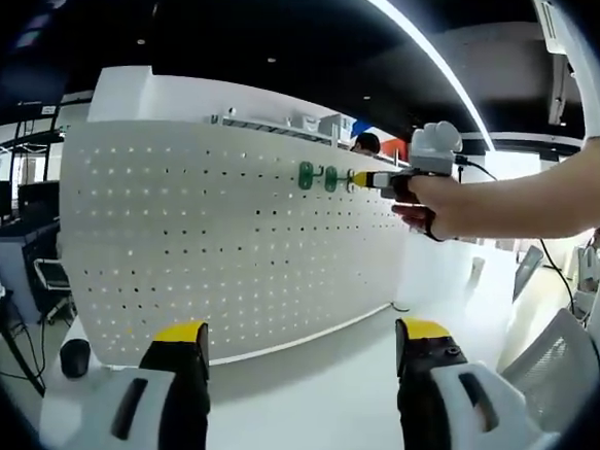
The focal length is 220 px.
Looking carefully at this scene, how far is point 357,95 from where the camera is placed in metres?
2.863

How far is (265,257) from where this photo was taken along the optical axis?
0.322 meters

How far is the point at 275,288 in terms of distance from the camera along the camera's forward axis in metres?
0.341

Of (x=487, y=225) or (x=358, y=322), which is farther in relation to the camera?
(x=358, y=322)

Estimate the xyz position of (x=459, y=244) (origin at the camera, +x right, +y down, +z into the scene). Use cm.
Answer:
(131.4, 16.6, 144.2)

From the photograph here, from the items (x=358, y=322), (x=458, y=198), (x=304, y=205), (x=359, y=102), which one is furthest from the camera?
(x=359, y=102)

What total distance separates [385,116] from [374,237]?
383.3 centimetres

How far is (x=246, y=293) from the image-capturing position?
0.314 meters

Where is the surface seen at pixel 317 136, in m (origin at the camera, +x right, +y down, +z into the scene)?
(0.231, -1.169, 2.713)

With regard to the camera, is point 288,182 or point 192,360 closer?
point 192,360

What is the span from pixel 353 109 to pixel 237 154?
3669mm

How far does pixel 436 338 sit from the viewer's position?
73 millimetres

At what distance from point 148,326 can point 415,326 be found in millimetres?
327

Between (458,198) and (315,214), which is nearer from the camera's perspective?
(458,198)

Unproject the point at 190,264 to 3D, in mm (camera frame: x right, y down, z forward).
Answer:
(-146, 53, 263)

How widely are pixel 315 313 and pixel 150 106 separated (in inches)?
114.15

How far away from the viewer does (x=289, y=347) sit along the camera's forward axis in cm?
37.3

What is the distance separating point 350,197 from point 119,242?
0.381m

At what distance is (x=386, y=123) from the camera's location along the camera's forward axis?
3.621 meters

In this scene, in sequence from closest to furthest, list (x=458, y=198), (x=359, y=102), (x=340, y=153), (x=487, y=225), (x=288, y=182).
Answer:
1. (x=487, y=225)
2. (x=458, y=198)
3. (x=288, y=182)
4. (x=340, y=153)
5. (x=359, y=102)

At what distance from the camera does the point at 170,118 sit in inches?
82.50

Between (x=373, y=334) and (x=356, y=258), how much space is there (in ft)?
0.583

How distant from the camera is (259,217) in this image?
307 millimetres
